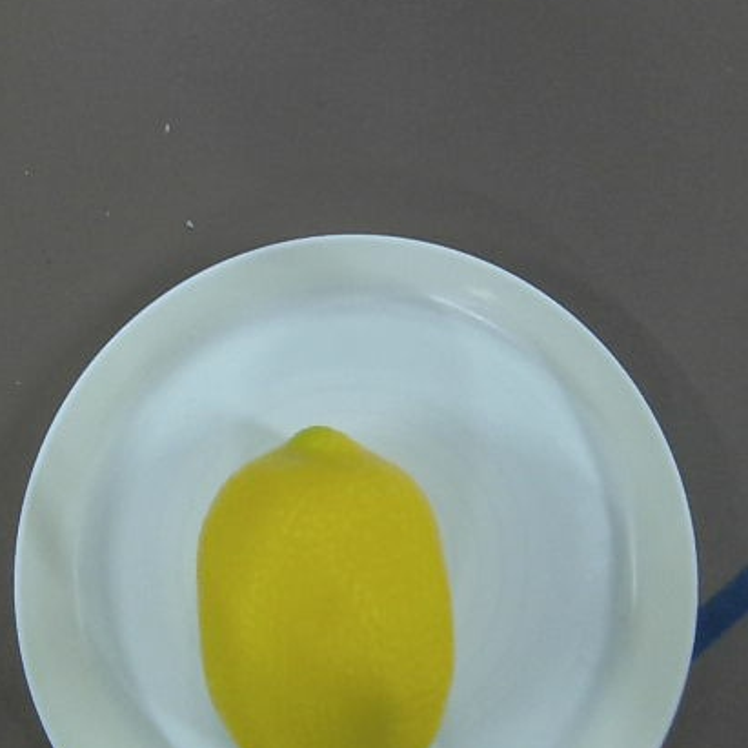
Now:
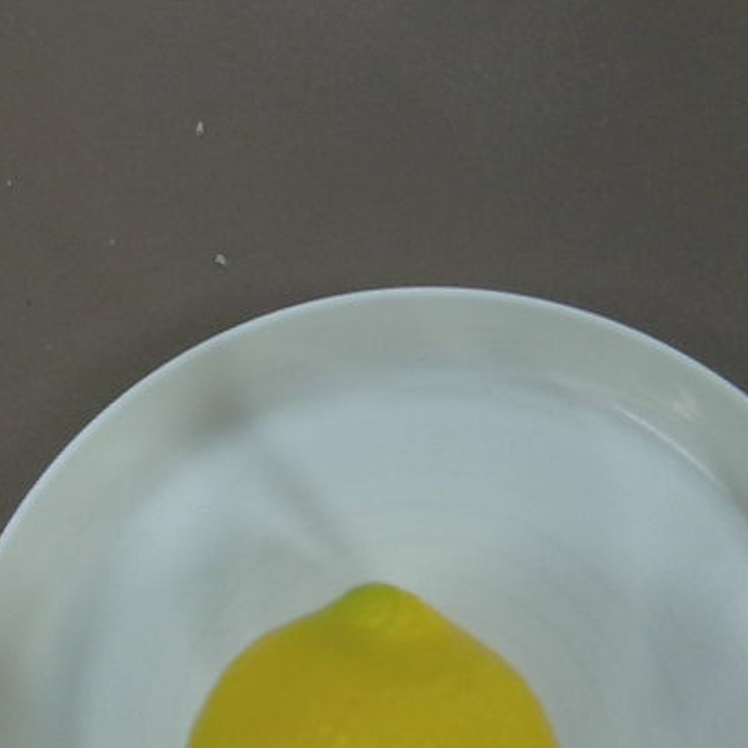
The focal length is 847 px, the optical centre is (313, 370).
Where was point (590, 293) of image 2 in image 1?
[451, 235]
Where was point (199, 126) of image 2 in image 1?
[167, 126]
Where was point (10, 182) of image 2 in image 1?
[26, 173]
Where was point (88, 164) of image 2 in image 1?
[85, 157]
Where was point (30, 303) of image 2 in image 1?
[49, 262]
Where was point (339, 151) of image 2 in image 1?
[270, 141]
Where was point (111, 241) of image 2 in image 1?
[107, 213]
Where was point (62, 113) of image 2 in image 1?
[62, 120]
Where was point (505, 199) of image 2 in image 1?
[389, 171]
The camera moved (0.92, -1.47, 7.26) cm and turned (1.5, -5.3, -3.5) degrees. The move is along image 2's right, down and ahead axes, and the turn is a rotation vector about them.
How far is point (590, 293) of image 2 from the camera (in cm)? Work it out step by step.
Same point in image 1: (451, 235)
Lens distortion: small
With the camera's turn undone = (451, 235) rotated by (-1.5, 5.3, 3.5) degrees = (540, 266)
Disparity in x = 540 - 590 = -50 px
Pixels from centre = 540 - 313 = 227 px
Depth = (focal length * move right - pixels from centre * move ahead) / disparity = (847 * 0.92 - 227 * 7.26) / (-50) = (779.24 - 1648.02) / (-50) = -868.78 / (-50) = 17.4 cm
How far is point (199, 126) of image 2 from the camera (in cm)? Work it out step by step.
Same point in image 1: (167, 126)
Lens distortion: small
With the camera's turn undone = (167, 126) rotated by (-1.5, 5.3, 3.5) degrees = (262, 146)
Disparity in x = 262 - 199 = 63 px
Pixels from centre = 262 - 313 = -51 px
Depth = (focal length * move right - pixels from centre * move ahead) / disparity = (847 * 0.92 - (-51) * 7.26) / 63 = (779.24 - (-370.26)) / 63 = 1149.5 / 63 = 18.2 cm
